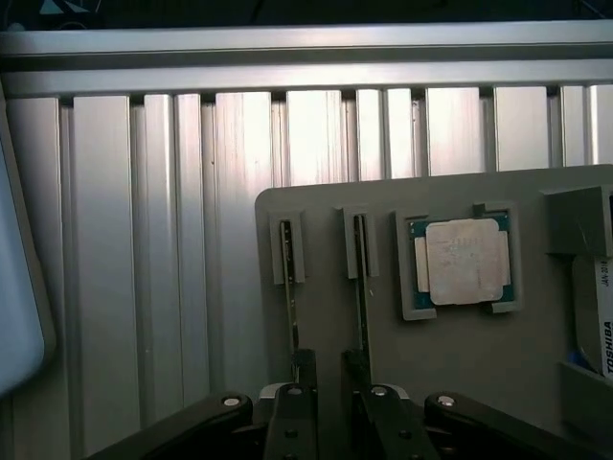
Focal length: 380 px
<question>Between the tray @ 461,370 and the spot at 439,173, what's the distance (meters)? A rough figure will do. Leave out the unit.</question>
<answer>0.11</answer>
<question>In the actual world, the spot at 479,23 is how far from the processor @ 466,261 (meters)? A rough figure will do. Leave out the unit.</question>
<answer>0.14</answer>
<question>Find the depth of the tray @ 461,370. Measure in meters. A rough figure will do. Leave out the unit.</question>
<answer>0.21</answer>
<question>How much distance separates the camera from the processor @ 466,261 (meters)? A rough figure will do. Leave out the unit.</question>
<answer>0.19</answer>
